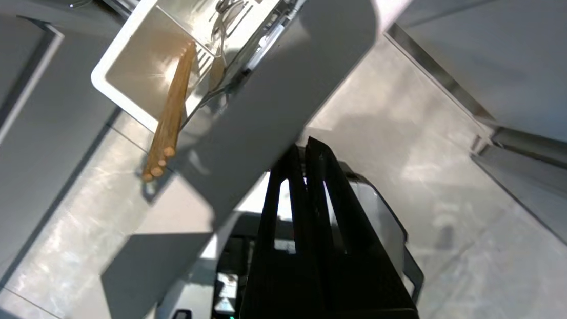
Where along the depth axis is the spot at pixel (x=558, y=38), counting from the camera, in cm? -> 39
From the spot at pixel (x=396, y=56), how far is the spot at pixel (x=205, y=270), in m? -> 0.68
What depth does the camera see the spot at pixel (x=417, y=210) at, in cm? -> 94
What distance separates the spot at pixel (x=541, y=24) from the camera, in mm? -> 387
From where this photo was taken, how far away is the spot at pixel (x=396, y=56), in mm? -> 841
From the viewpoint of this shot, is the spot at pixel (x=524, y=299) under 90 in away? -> Yes.
